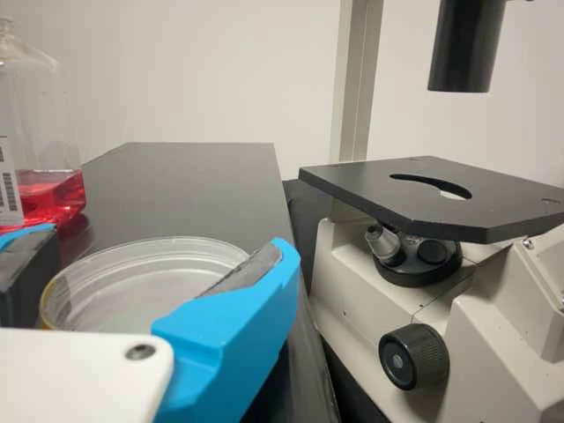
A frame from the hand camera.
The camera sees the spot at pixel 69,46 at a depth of 100.7cm.
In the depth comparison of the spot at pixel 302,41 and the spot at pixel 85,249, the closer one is the spot at pixel 85,249.
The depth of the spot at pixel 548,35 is 89.5cm.
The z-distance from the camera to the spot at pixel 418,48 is 99.6cm.
